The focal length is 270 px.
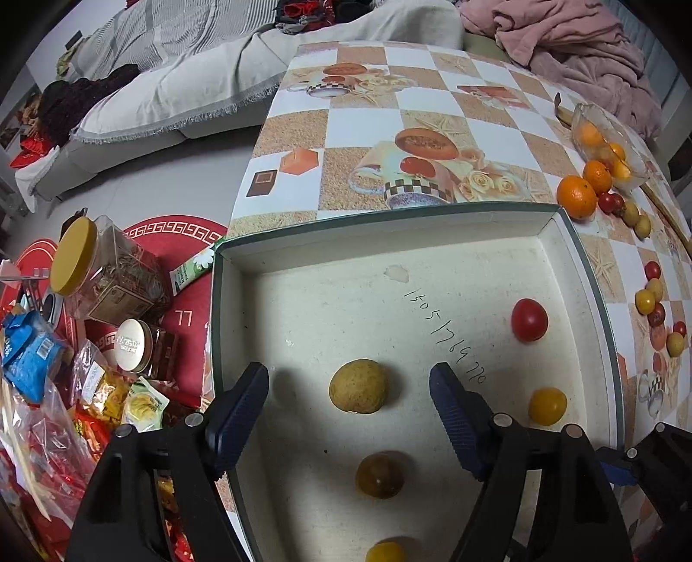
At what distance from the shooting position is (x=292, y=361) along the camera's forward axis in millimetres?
132

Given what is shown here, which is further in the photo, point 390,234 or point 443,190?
point 443,190

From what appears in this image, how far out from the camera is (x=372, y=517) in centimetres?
10.2

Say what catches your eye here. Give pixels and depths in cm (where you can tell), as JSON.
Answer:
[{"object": "rough tan fruit", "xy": [358, 385], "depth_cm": 10.4}, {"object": "checked counter", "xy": [437, 103], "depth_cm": 21.0}, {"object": "clear dish", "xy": [605, 142]}]

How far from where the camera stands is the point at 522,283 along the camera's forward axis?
0.143 metres

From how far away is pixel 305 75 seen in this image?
0.238 meters

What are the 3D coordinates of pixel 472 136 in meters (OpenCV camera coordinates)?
(0.112, -0.144, 0.192)

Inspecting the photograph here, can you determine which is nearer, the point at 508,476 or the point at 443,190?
the point at 508,476

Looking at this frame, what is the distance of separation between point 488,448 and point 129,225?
135.8 cm

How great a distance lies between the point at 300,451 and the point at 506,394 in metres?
0.113

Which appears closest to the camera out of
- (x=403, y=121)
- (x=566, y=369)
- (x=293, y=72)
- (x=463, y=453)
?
(x=463, y=453)

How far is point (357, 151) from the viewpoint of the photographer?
0.185 m

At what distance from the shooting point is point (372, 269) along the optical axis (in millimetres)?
147

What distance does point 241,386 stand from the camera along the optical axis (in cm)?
9.3

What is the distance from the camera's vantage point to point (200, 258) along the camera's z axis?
1.202 ft

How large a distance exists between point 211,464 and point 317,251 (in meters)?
0.111

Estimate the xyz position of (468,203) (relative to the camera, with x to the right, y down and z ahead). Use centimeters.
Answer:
(6.4, -4.9, 12.7)

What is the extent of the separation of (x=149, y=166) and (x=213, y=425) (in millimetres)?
1533
